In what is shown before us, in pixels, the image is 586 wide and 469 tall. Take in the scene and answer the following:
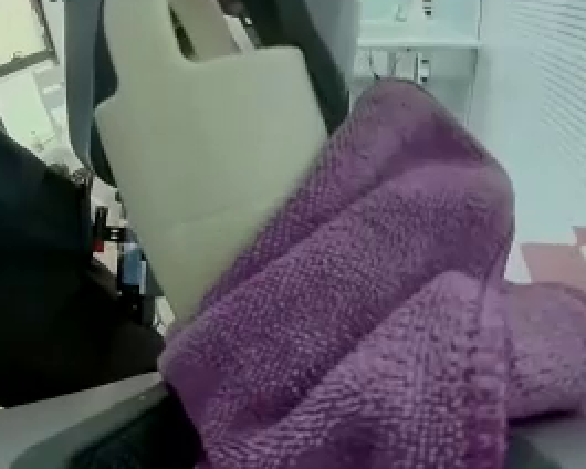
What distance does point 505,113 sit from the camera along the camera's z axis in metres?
1.001

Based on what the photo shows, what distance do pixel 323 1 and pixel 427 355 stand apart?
0.302 feet

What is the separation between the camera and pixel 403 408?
0.217ft

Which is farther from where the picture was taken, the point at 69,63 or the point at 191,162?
the point at 69,63

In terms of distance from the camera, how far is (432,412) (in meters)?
0.065

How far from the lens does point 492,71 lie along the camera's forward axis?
1.076 meters

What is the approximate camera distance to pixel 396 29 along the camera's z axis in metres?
1.433

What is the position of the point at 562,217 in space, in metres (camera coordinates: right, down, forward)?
(0.662, -0.031, 0.691)

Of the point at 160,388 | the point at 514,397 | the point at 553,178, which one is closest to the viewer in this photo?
the point at 514,397

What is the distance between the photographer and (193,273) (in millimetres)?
79

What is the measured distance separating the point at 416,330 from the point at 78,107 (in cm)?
11.5

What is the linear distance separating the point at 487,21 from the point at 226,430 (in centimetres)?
151.1

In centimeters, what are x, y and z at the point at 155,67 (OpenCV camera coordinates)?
(-2.7, -3.3, 5.9)

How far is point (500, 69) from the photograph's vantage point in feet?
3.268

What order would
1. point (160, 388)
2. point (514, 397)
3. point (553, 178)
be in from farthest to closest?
1. point (553, 178)
2. point (160, 388)
3. point (514, 397)

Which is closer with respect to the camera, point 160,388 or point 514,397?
point 514,397

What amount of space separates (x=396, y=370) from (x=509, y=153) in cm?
119.5

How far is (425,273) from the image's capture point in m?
0.087

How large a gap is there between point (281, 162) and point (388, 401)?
5.8 cm

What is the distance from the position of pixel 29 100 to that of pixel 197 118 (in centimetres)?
292.9

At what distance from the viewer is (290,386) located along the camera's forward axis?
72 mm

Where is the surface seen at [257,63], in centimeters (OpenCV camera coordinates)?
(-0.7, -3.6, 6.5)
